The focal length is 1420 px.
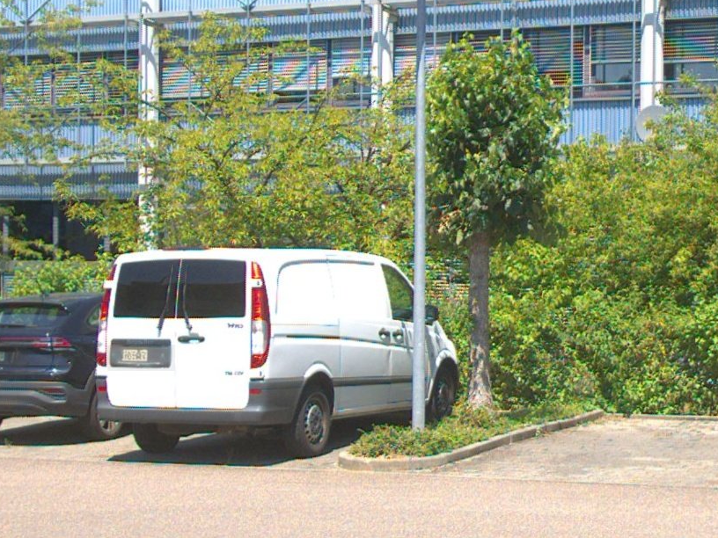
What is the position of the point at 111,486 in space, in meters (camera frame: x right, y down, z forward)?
(-2.02, 1.71, 11.91)

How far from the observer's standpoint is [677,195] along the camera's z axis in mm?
17833

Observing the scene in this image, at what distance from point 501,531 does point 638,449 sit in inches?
162

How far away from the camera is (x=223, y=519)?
10152 millimetres

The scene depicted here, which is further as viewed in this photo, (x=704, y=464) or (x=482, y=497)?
(x=704, y=464)

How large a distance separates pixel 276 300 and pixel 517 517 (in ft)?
12.7

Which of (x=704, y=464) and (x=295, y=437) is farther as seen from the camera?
(x=295, y=437)

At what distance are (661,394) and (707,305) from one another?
1.15 metres

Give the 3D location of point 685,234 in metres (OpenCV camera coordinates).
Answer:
(4.02, -0.41, 17.25)

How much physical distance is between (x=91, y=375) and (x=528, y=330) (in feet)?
17.5

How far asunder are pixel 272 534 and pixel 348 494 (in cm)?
160

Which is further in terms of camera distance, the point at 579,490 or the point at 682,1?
the point at 682,1

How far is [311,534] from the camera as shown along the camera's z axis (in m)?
9.36

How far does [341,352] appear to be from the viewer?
45.3ft

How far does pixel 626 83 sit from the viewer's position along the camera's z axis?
31.2m

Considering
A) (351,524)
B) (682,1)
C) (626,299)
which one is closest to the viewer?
(351,524)

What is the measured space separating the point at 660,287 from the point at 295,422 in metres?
7.26

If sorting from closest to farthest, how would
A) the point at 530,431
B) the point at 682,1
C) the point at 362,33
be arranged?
1. the point at 530,431
2. the point at 682,1
3. the point at 362,33

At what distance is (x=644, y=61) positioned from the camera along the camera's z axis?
1095 inches

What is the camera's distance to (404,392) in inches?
601

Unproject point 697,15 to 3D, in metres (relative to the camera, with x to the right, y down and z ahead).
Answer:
(6.72, -4.83, 27.83)

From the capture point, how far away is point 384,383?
580 inches

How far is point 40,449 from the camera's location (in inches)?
578
